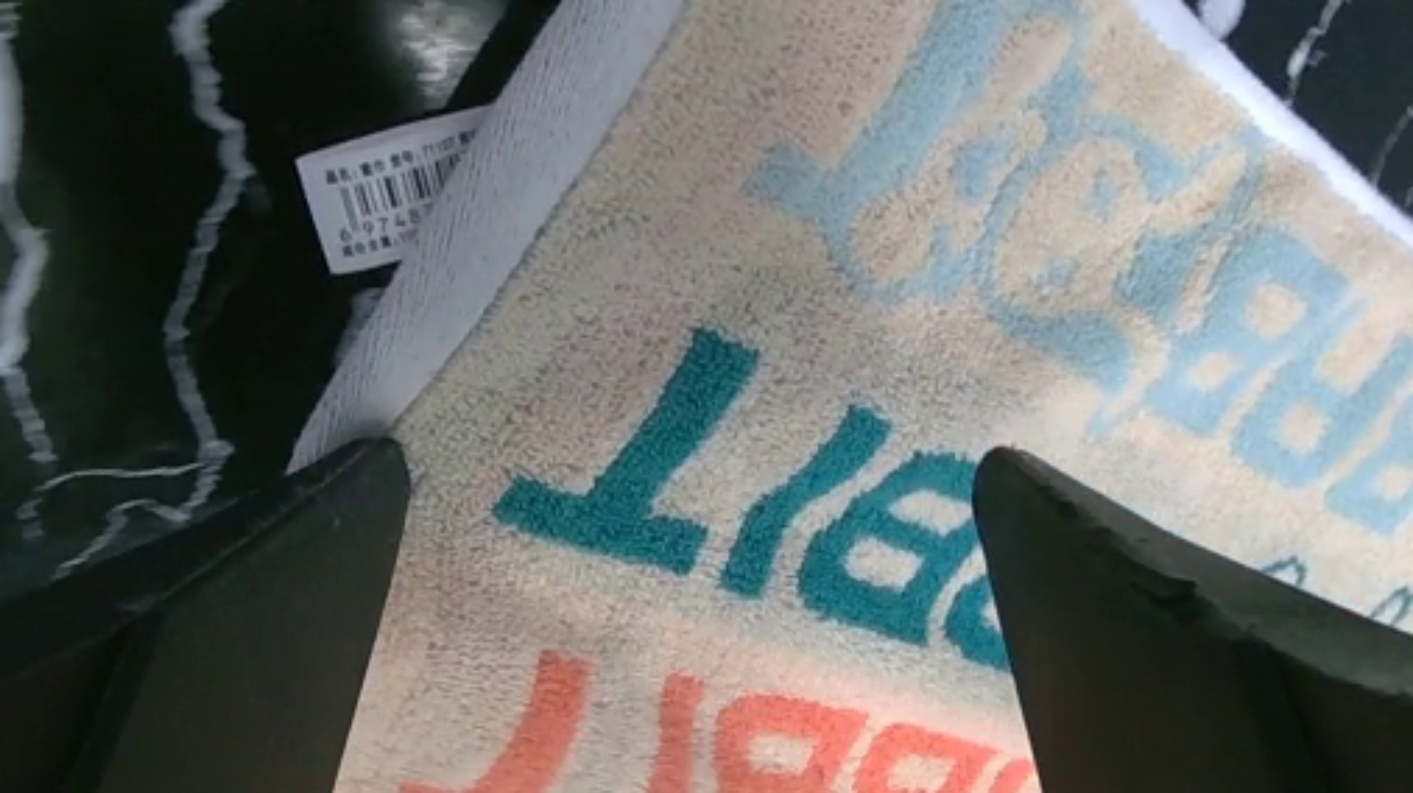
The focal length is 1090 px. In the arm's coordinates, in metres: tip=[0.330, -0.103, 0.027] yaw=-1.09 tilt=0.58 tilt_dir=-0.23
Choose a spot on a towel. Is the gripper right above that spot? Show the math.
Towel: at (869, 182)
Going straight down, the gripper lands at: (642, 428)
Gap right in the picture ≈ 0.034 m
Gap up in the picture ≈ 0.035 m
Picture right, in the arm's axes = (cos(yaw), sin(yaw)) = (cos(-1.09), sin(-1.09)) = (0.462, -0.887)
Picture up, in the arm's axes = (-sin(yaw), cos(yaw)) = (0.887, 0.462)
Move = gap right × picture right + gap up × picture up = 0.034 × (0.462, -0.887) + 0.035 × (0.887, 0.462) = (0.047, -0.014) m
New position = tip + move = (0.330, -0.103) + (0.047, -0.014) = (0.377, -0.117) m
Distance to move = √(0.047² + (-0.014)²) = 0.049 m
Lined up (within 0.02 m)? 0.049 ≥ 0.02, so no
